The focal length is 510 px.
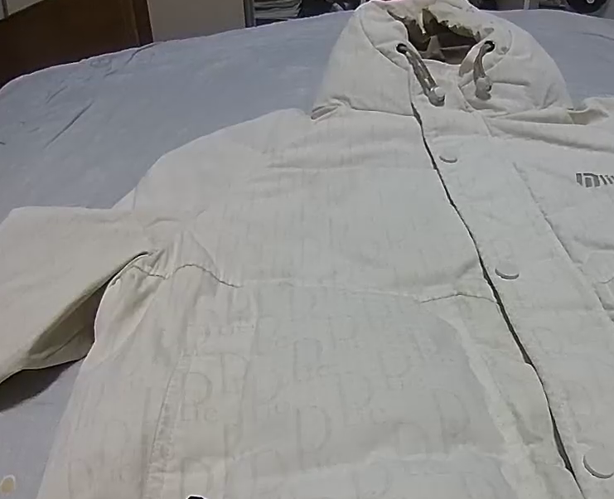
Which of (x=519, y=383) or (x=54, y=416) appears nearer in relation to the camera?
(x=519, y=383)

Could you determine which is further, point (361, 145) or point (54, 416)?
point (361, 145)

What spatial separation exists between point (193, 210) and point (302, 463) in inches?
9.47

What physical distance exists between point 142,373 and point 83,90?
0.86 metres

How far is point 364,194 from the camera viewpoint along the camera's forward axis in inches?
14.97

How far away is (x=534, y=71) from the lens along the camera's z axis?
0.47 metres

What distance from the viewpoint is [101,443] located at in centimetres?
19.8

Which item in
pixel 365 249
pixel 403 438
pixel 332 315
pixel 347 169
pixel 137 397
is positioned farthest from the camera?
pixel 347 169

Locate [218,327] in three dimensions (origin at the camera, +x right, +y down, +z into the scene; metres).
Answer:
(-0.047, 0.038, 0.264)

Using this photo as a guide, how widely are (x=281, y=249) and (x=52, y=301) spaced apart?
0.509 feet

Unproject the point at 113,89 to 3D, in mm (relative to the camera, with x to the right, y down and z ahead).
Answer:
(-360, -302, 862)

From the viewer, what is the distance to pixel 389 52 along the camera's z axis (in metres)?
0.50

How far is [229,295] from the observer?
290 millimetres

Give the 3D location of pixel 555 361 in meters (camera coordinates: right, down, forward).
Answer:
(0.120, 0.052, 0.223)

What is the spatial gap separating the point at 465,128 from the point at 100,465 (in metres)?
0.40

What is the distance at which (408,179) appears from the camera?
395mm

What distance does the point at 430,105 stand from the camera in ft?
1.55

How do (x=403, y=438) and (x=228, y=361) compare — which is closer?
(x=403, y=438)

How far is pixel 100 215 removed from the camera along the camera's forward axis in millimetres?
385

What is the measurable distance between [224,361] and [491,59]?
1.320ft

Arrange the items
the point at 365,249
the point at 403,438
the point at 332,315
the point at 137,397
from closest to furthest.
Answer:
the point at 403,438 < the point at 137,397 < the point at 332,315 < the point at 365,249

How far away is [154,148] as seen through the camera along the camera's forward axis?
596mm

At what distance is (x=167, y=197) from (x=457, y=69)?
0.31 m
